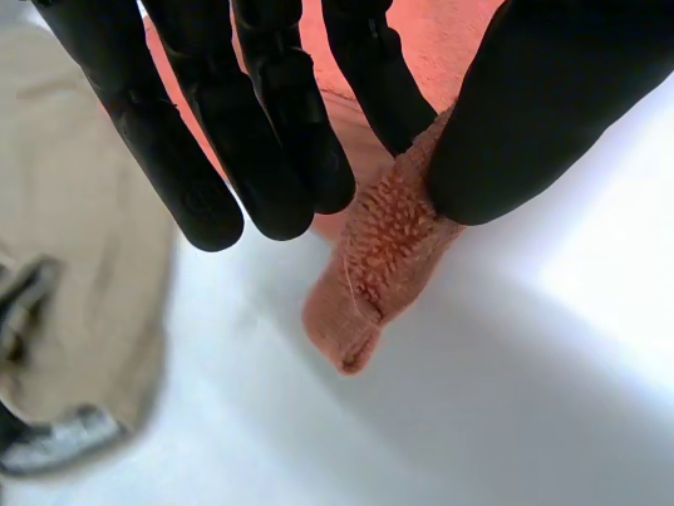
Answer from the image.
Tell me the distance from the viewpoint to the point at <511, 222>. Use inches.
About 8.7 inches.
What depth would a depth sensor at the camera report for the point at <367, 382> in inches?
Approximately 9.5 inches.
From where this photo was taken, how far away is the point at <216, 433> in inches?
Its depth is about 10.7 inches.
